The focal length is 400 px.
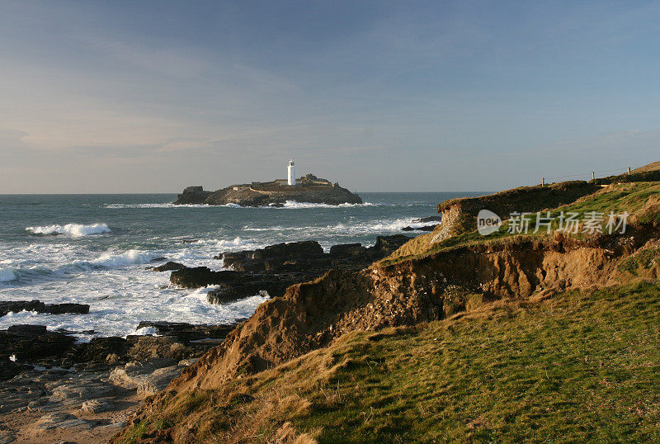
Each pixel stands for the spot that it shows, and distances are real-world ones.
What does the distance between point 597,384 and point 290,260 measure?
29.8 m

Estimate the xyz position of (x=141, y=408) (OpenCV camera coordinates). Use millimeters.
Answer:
(-5365, 5294, 11422)

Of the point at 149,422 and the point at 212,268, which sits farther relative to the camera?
the point at 212,268

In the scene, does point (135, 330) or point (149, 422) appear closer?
point (149, 422)

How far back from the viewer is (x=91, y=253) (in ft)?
143

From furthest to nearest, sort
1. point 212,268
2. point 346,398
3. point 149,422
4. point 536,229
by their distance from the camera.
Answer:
1. point 212,268
2. point 536,229
3. point 149,422
4. point 346,398

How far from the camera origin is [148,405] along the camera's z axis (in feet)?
37.2

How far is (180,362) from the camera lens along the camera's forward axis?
1680 cm

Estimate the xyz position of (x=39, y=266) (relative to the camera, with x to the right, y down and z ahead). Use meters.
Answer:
(-25.59, 3.88, 35.31)

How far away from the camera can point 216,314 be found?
23547 millimetres

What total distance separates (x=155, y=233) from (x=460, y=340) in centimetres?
6259

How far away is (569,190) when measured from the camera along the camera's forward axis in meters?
21.9

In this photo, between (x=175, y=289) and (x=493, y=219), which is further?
(x=175, y=289)

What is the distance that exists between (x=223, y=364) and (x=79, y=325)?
43.0 ft

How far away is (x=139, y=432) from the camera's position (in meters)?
9.50

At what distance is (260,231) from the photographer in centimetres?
6562

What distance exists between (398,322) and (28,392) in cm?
1368

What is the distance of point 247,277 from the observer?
98.7 ft

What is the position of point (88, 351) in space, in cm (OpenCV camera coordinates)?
(-1086, 585, 1806)

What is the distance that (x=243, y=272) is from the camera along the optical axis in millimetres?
32750

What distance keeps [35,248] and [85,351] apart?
37110 mm

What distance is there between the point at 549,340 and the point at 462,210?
11.3m

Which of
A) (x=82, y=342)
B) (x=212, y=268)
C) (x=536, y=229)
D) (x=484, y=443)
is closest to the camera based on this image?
(x=484, y=443)
